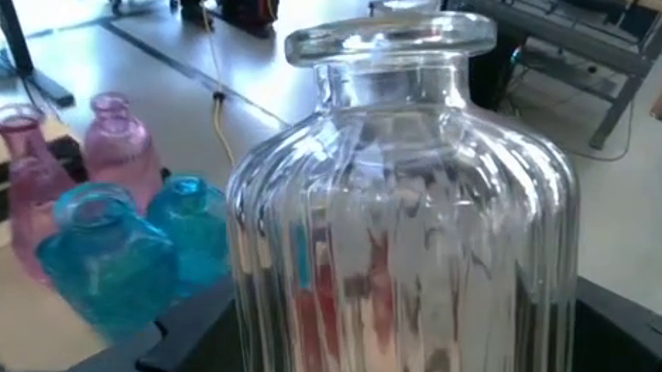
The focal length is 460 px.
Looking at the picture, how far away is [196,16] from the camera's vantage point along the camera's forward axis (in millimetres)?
3166

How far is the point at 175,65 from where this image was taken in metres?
2.734

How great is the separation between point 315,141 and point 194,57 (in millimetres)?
2986

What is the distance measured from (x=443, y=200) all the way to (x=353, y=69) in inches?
1.10

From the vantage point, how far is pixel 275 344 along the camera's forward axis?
7.8cm

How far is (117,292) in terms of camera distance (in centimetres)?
30.0

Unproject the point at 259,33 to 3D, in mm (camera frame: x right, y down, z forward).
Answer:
(-500, -1068, 3254)

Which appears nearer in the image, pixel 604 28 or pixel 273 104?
pixel 273 104

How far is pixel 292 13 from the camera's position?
3.489 m

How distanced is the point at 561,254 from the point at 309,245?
0.042m

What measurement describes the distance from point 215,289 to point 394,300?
37mm

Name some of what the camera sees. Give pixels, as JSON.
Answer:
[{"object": "upright clear vase", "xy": [401, 245]}]

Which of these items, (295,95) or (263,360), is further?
(295,95)

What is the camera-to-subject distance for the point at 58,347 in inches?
17.15

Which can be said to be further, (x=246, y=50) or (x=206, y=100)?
(x=246, y=50)

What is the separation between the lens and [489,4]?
2826 mm

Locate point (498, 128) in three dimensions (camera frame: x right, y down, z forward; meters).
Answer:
(0.030, -0.010, 0.080)

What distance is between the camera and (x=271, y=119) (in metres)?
2.453
